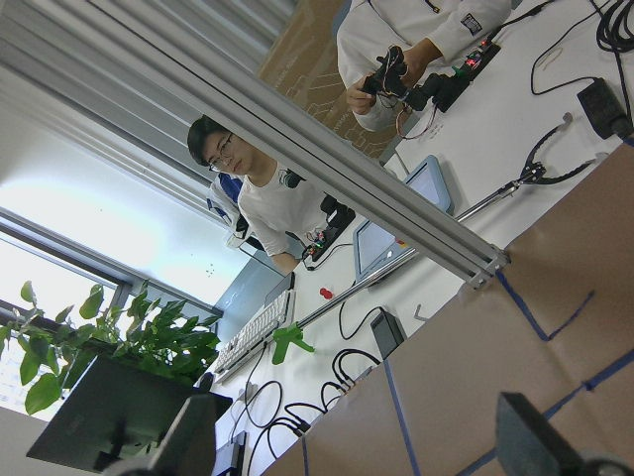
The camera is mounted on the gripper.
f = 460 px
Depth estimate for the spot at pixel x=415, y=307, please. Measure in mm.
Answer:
892 mm
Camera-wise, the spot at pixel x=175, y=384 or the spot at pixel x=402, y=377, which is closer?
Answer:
the spot at pixel x=402, y=377
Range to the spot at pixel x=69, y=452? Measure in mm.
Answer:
1101 mm
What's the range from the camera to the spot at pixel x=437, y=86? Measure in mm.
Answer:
1164 mm
